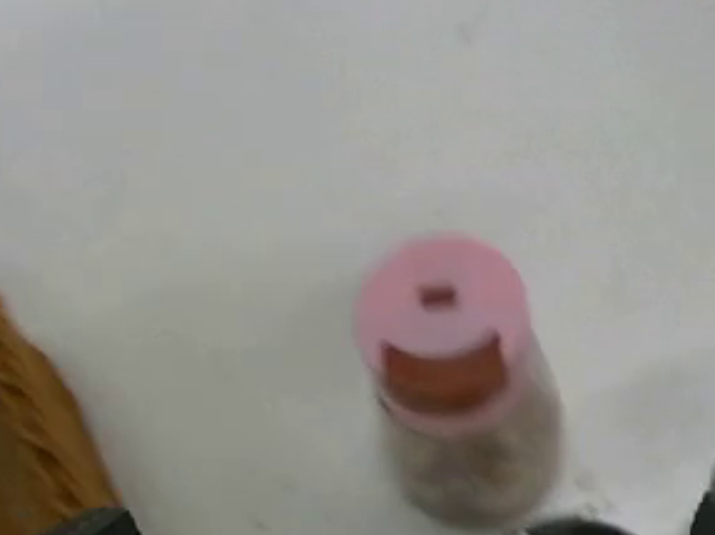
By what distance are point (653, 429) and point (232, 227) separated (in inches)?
7.36

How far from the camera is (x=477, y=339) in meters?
0.248

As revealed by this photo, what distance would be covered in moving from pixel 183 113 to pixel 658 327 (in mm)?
225

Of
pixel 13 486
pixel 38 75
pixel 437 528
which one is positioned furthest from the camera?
pixel 38 75

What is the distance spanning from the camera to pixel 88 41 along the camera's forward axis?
0.477m

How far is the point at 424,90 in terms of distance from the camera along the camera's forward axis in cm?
42.5

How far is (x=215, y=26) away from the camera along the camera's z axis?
18.35 inches

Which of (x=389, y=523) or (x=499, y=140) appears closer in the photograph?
(x=389, y=523)

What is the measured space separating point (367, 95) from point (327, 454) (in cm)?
15.9

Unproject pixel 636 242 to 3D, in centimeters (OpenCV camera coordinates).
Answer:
(10.7, -0.9, 37.1)

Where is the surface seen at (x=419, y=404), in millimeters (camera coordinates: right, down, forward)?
(16, 36, 252)

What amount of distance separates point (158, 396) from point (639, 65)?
23.7cm

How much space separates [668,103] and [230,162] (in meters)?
0.183

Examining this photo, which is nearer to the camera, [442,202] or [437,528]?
[437,528]

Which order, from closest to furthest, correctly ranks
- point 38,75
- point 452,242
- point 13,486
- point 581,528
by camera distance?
point 581,528 < point 452,242 < point 13,486 < point 38,75

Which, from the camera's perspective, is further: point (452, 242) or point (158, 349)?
point (158, 349)

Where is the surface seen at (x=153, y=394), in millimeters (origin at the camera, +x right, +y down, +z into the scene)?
(-78, 49, 382)

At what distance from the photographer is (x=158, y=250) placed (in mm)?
414

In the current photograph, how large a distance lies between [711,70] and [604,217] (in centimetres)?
8.2

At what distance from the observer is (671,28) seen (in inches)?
16.42

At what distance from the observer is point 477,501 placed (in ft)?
1.015

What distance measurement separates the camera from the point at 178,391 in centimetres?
38.1

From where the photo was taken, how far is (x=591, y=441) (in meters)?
0.338
